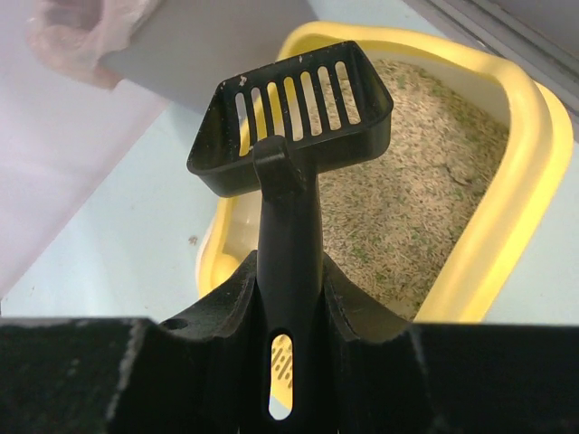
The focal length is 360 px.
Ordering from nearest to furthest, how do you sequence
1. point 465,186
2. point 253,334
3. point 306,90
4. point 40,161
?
point 253,334 → point 306,90 → point 465,186 → point 40,161

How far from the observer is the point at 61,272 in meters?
0.766

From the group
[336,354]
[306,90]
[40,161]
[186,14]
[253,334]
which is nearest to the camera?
[336,354]

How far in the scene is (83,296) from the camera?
70.6 cm

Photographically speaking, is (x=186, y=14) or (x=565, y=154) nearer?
(x=565, y=154)

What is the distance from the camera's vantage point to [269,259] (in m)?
0.112

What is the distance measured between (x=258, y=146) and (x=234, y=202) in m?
0.279

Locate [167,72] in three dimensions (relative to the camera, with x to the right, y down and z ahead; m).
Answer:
(-0.121, -0.142, 0.338)

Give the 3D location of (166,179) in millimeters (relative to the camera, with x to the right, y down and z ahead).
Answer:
(-226, -72, 630)

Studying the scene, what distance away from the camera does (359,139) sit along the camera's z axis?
0.479ft

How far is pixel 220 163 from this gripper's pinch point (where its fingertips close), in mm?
71

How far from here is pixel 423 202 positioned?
356mm

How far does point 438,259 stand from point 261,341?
0.302m

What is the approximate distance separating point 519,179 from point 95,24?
0.439 meters

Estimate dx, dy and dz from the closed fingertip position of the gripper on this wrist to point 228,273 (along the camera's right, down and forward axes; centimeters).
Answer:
(-7.2, 4.4, 25.0)

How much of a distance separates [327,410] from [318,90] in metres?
0.170

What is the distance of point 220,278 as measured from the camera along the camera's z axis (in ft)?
1.295

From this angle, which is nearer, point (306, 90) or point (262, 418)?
point (262, 418)

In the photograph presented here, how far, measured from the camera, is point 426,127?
35.6cm

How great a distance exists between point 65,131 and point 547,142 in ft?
2.359

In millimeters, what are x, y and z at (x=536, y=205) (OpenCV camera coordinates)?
(167, -10, 241)

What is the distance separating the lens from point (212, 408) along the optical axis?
62 millimetres

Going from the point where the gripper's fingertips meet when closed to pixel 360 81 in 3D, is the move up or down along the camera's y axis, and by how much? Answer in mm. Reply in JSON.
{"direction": "up", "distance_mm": 93}

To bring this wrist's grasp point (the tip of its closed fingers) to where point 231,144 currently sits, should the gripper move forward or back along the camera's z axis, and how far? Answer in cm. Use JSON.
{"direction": "forward", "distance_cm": 5.4}

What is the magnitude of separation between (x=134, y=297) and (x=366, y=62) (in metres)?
0.585

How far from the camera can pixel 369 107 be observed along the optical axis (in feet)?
0.589

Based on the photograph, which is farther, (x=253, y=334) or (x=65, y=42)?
(x=65, y=42)
